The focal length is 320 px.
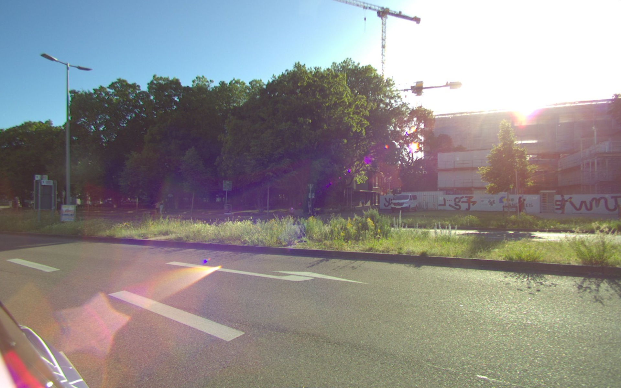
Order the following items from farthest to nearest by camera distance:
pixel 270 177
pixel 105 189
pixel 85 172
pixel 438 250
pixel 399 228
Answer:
pixel 105 189
pixel 85 172
pixel 270 177
pixel 399 228
pixel 438 250

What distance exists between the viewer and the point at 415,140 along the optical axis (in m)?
56.4

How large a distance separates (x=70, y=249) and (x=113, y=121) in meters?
42.7

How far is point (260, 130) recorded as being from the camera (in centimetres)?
3185

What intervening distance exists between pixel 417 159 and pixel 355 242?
47702 mm

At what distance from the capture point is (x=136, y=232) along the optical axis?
1313cm

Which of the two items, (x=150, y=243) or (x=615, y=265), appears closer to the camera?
(x=615, y=265)

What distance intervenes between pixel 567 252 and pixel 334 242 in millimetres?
5305

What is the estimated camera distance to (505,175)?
65.3 feet

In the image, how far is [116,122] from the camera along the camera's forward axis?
51.3 metres

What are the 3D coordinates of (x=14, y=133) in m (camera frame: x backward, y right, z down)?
(-58.83, -53.02, -10.57)

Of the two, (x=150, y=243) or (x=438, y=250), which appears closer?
(x=438, y=250)

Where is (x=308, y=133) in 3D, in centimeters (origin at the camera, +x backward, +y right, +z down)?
(-3011, 24, -542)

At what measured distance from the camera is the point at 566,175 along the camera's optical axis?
59.1m

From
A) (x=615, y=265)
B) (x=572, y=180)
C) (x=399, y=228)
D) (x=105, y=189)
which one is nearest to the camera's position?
(x=615, y=265)

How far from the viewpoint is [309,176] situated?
117ft

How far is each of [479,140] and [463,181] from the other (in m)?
29.0

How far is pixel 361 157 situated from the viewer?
160ft

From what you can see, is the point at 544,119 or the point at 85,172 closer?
the point at 85,172

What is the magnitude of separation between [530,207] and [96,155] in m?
55.7

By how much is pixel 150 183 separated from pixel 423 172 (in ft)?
134

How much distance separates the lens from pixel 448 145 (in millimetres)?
60101

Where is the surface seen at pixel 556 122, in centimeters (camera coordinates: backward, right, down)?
(-6633, 5156, -1413)
